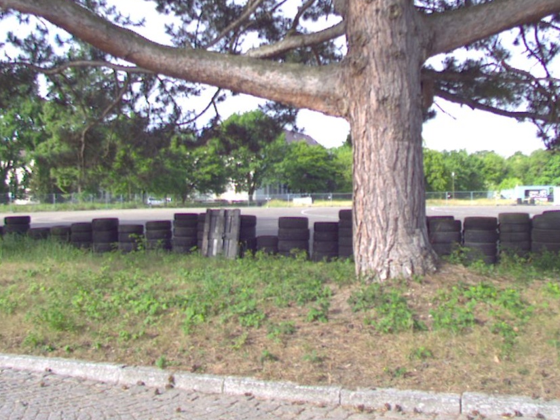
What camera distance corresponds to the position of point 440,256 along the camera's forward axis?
316 inches

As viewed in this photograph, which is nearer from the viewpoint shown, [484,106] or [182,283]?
[182,283]

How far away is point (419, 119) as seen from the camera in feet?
25.8

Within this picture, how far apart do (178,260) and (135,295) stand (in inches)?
164

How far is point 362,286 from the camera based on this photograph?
7687 mm

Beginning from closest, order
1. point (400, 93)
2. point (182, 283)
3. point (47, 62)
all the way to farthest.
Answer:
1. point (400, 93)
2. point (182, 283)
3. point (47, 62)

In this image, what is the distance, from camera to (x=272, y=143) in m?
14.5

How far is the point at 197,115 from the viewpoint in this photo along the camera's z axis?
1345 centimetres

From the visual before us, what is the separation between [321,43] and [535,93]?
3.09 metres

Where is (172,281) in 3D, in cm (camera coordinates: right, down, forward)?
(-166, 107, 1043)

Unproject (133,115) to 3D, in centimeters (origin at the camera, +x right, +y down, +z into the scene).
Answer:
(-298, -187, 1363)

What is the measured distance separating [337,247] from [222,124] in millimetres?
3473

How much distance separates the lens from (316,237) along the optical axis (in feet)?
47.4

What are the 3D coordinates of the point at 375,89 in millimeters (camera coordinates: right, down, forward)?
(1086, -1342, 7682)

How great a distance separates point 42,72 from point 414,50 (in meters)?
7.74

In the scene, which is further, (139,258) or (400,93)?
(139,258)

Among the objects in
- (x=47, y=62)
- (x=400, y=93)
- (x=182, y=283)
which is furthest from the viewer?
(x=47, y=62)

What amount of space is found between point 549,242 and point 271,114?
594 cm

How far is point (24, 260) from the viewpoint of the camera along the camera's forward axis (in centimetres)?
1426

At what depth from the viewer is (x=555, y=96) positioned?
9.55 meters

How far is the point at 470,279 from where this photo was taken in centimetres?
725

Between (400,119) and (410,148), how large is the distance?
0.34m

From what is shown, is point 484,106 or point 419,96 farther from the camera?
point 484,106
